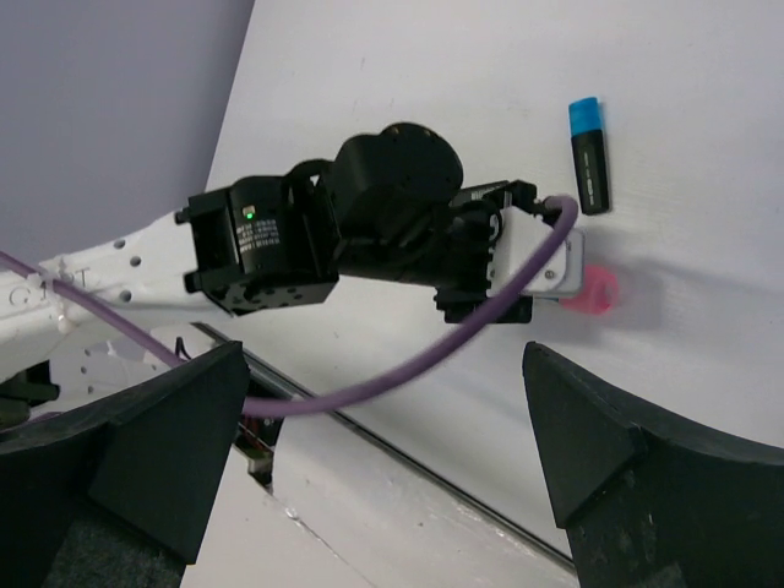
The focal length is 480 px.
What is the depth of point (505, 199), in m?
0.348
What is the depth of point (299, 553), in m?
0.613
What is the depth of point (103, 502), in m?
0.078
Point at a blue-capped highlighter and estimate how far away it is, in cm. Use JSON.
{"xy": [588, 152], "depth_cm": 42.9}
